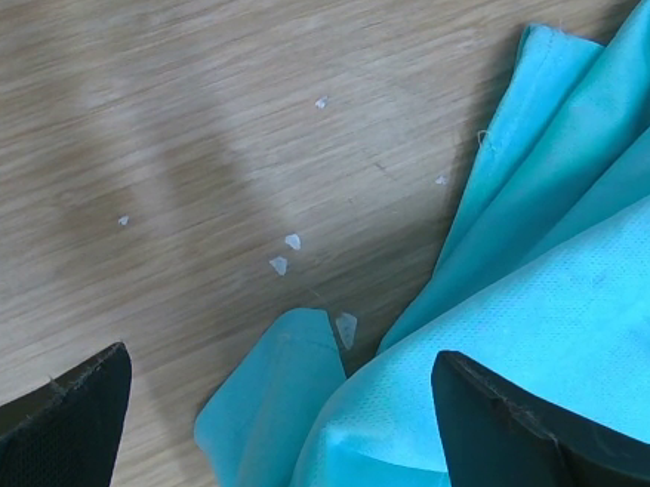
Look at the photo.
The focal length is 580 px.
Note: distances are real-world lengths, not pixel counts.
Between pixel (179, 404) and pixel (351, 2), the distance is 16.1 cm.
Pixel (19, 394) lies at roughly 19.7 cm from the camera.
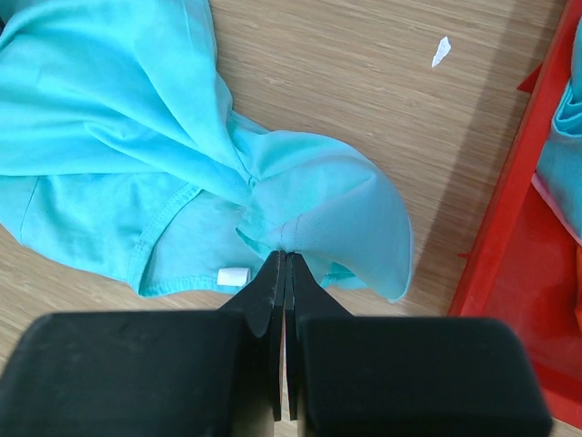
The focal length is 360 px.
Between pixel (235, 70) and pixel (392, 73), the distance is 14.3 cm.
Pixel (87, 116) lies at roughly 32.3 cm from the camera.
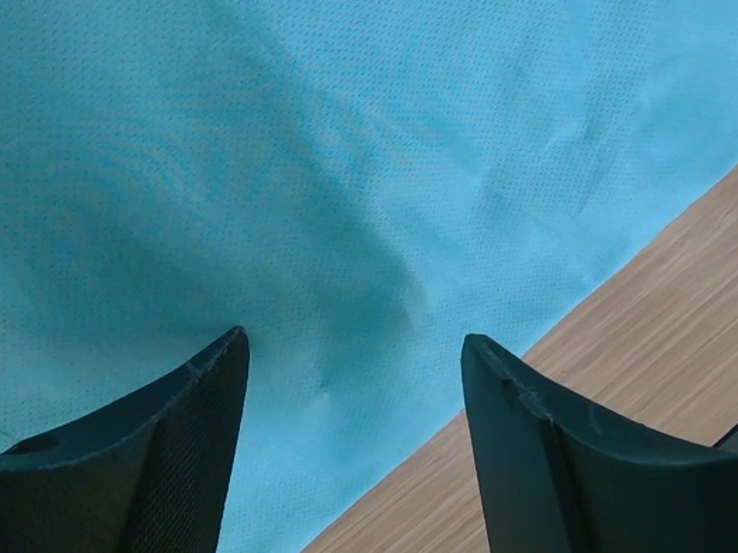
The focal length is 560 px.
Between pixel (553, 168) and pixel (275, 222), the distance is 9.2 cm.
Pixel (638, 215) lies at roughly 19.9 cm from the camera.
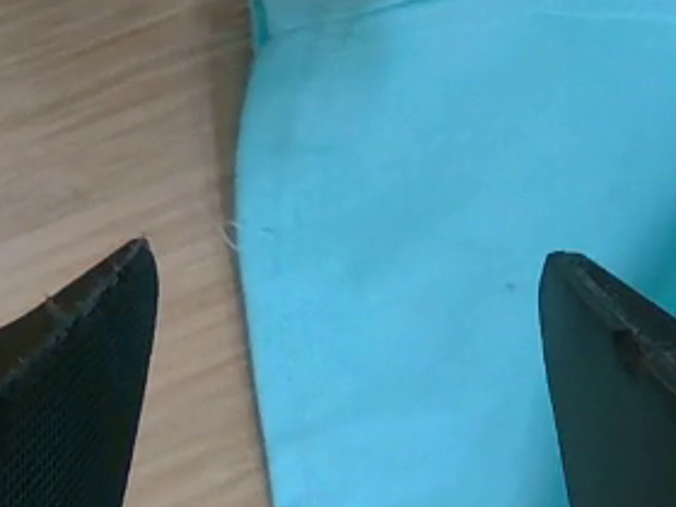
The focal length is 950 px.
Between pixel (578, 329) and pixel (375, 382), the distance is 12.5 cm.
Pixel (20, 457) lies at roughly 9.1 cm from the camera.
